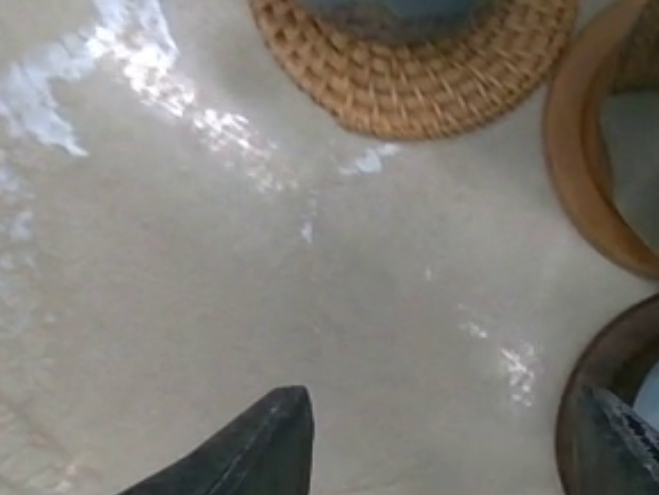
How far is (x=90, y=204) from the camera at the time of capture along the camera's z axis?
0.274 meters

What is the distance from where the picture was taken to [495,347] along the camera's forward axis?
0.260 metres

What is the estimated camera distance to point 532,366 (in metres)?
0.259

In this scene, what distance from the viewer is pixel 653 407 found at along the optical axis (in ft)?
0.665

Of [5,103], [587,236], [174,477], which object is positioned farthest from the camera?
[5,103]

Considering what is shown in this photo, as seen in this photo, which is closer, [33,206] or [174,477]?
[174,477]

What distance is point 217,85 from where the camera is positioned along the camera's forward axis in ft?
0.898

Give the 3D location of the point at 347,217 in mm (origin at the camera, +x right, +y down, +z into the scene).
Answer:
(6, -8, 267)

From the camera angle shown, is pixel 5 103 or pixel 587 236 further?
pixel 5 103

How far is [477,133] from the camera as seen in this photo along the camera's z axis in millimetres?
265

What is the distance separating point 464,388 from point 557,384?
28 millimetres

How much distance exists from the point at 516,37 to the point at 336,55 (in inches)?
2.08

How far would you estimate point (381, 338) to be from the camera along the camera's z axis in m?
0.263

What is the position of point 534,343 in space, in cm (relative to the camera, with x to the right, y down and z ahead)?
(6.1, 2.8, 25.9)

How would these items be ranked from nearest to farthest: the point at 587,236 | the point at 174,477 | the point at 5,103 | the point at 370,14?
1. the point at 174,477
2. the point at 370,14
3. the point at 587,236
4. the point at 5,103

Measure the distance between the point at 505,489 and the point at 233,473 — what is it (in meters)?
0.171

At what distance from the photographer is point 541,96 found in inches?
10.41

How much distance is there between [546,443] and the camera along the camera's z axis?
0.841ft

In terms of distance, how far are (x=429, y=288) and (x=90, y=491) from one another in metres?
0.115

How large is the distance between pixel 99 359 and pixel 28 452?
1.33 inches

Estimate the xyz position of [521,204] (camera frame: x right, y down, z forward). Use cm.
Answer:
(5.7, -1.3, 26.3)

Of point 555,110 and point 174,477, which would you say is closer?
point 174,477

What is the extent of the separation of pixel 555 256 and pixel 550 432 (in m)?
0.052
